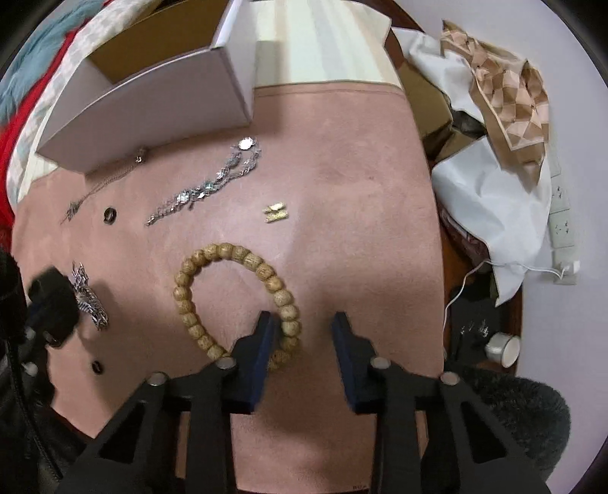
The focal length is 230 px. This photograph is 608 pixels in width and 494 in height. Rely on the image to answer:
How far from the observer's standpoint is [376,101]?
0.464 ft

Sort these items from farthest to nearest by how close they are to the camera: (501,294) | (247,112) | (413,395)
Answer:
1. (501,294)
2. (247,112)
3. (413,395)

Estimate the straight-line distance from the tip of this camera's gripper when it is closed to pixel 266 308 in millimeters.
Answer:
23

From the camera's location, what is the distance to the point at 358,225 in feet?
0.44

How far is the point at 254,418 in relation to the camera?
0.420 feet

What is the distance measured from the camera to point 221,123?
13.5 cm

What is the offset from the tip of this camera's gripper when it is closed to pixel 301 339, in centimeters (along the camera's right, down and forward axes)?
(-0.1, 1.1, 0.2)

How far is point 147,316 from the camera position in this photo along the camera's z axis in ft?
0.44

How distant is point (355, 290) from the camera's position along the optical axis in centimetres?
13.3

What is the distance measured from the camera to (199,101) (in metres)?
0.11

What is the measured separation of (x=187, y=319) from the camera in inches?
5.17

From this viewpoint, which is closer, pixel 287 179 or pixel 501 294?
pixel 287 179

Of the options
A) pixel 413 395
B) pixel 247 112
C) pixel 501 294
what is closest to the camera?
pixel 413 395

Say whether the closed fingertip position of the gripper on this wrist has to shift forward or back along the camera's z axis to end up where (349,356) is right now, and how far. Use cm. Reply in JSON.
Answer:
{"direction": "back", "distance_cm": 4.3}

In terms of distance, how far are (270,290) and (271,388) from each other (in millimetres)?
63

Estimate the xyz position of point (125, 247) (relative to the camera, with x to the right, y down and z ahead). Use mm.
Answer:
(-132, -8, 139)

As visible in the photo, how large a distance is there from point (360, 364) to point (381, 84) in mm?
195

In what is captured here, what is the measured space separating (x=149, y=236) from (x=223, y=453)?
14.6 centimetres

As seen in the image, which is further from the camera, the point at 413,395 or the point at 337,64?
the point at 337,64

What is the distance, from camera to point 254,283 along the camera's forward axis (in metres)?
0.14

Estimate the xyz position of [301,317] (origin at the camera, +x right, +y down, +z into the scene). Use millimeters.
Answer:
(-1, 34, 133)

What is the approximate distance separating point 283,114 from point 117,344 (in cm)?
21.5

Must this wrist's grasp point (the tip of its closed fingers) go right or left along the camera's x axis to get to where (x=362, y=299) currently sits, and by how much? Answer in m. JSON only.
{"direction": "right", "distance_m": 0.034}

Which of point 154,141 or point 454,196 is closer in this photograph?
point 154,141

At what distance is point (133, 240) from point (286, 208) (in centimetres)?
11.6

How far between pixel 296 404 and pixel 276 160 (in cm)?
15.6

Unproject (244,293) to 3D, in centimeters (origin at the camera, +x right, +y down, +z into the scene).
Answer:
(-3.4, 2.1, 13.4)
